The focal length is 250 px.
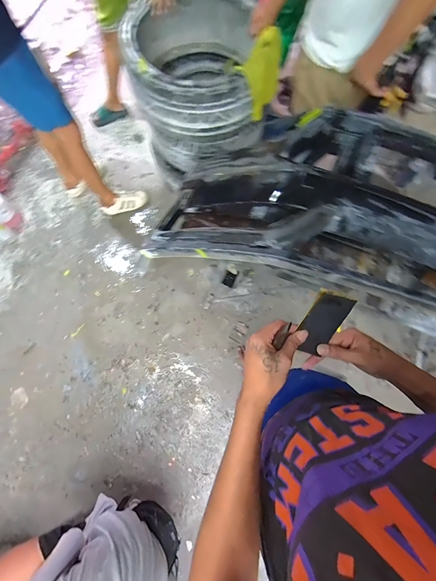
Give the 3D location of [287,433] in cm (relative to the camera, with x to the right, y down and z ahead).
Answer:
(9.8, 20.3, 36.0)

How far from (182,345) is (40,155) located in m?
1.663

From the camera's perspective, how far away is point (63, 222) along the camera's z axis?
1.613 metres

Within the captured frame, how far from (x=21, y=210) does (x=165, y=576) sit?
2.010m

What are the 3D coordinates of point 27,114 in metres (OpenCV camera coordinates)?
(-0.807, -0.746, 1.071)

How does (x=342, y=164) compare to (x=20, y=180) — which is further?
(x=20, y=180)

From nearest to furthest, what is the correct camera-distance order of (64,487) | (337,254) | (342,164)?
(342,164)
(337,254)
(64,487)

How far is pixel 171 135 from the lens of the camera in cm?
115.8

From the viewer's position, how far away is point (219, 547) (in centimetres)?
29.3

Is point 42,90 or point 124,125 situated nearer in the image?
point 42,90

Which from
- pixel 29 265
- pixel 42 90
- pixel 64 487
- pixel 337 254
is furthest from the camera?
pixel 29 265

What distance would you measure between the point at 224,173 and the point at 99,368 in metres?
1.219

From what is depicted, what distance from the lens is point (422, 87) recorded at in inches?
54.21

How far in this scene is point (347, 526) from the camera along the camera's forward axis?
190 millimetres

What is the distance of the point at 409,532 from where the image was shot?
0.173m

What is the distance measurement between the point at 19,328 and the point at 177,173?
1.253m

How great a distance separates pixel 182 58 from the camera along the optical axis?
1.321m

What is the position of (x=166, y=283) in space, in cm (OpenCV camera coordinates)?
(-31.2, -4.2, 154.2)

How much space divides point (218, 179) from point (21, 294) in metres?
1.388

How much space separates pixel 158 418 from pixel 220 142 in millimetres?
1414

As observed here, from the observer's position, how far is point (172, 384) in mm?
1374

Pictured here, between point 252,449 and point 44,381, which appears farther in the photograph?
point 44,381

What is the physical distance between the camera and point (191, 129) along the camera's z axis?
110.9 centimetres
